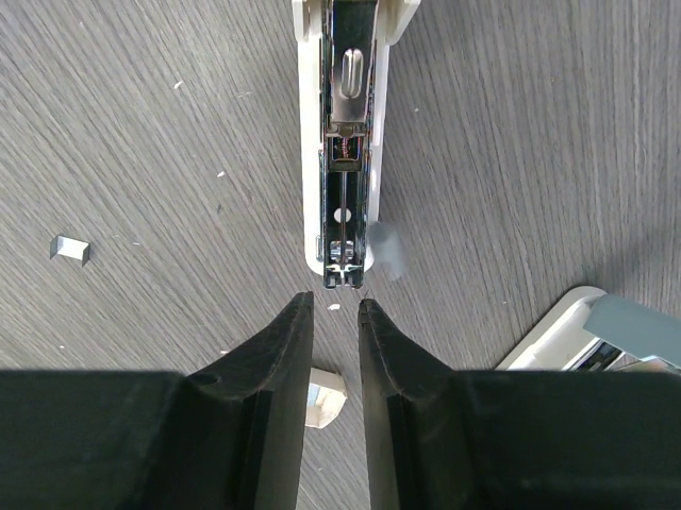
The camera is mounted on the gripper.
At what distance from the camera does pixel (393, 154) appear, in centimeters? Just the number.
16.2
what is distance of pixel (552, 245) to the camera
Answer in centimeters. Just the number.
18.9
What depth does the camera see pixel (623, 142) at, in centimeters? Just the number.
16.5
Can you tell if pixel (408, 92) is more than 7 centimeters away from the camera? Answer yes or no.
Yes
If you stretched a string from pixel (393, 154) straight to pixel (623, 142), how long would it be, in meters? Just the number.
0.093
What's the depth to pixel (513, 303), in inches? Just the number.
8.1
